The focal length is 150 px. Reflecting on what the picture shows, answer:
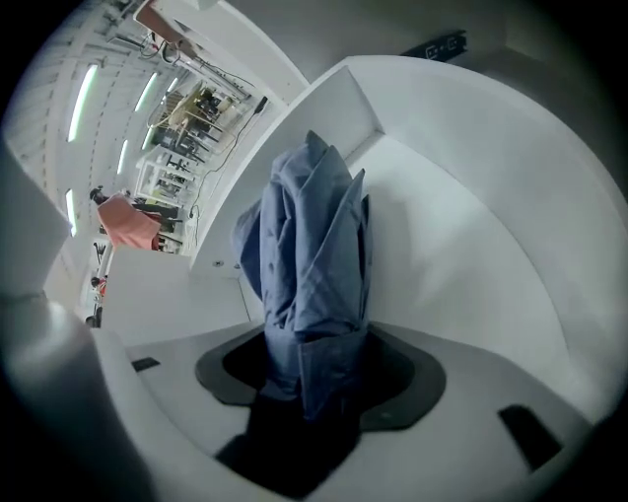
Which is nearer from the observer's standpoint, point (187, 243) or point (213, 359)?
point (213, 359)

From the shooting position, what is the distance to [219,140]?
1306 millimetres

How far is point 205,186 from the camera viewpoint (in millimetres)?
1031

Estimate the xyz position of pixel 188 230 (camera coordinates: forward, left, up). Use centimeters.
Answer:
(101.2, 102.6, 16.9)

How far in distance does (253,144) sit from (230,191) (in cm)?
70.7

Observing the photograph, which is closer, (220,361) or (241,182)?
(220,361)

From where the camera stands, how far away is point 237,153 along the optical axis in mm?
737

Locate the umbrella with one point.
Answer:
(310,254)

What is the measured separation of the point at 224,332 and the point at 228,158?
114.1cm

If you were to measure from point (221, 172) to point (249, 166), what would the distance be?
102.1 cm

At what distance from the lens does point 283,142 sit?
111 millimetres

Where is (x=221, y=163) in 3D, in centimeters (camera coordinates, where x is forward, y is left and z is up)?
(91.7, 69.4, 65.4)

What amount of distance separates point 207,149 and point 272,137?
2406mm

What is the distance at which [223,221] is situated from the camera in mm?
146

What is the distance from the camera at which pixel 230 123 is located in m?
1.256

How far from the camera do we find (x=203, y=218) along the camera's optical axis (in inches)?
32.15

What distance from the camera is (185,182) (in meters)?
1.771

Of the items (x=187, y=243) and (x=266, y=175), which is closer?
(x=266, y=175)
